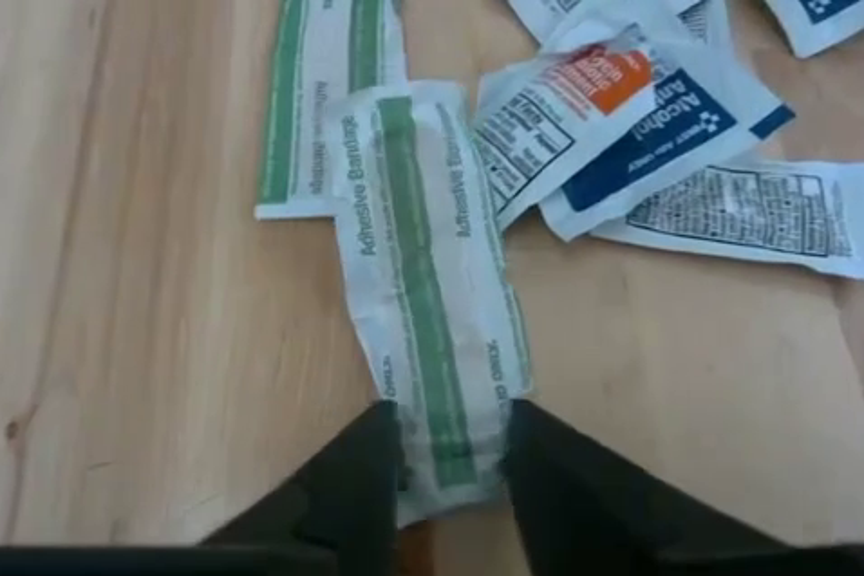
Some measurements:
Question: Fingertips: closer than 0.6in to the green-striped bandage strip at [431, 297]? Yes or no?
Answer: no

